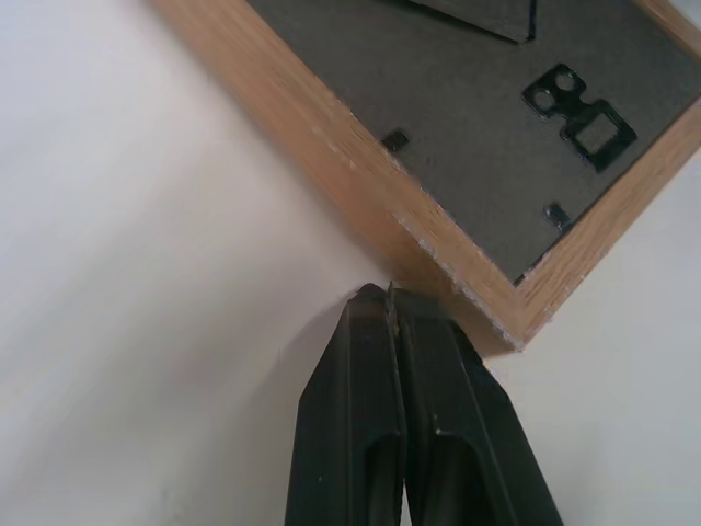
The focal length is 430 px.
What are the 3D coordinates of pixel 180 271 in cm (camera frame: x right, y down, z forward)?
(-3.9, 0.1, 9.8)

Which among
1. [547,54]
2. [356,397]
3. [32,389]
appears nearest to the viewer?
[356,397]

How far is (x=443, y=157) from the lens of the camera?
0.099m

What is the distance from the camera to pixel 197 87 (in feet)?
0.374

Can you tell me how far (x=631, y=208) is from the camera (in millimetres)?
106

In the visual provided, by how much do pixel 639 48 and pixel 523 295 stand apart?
10.0cm

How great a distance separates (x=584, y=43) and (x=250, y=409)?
0.136 m

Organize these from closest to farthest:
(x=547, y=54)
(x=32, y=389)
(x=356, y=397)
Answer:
(x=356, y=397)
(x=32, y=389)
(x=547, y=54)

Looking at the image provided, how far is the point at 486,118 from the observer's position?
0.107 m

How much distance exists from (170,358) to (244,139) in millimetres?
58

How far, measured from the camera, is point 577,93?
0.389ft

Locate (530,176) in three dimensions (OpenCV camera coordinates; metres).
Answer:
(0.044, -0.021, 0.104)

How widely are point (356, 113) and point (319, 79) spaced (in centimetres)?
1.2

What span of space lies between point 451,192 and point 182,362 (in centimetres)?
6.9

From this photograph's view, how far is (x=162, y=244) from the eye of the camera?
3.91 inches

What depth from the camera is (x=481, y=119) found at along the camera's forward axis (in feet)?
0.350

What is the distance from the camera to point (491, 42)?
0.116 metres

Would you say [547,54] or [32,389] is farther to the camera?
[547,54]

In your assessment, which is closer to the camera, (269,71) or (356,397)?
(356,397)

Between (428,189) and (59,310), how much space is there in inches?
3.28

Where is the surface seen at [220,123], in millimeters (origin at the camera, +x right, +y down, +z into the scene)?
(-34, -37, 112)

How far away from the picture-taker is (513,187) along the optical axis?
0.102 meters

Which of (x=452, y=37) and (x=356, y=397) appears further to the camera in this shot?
(x=452, y=37)
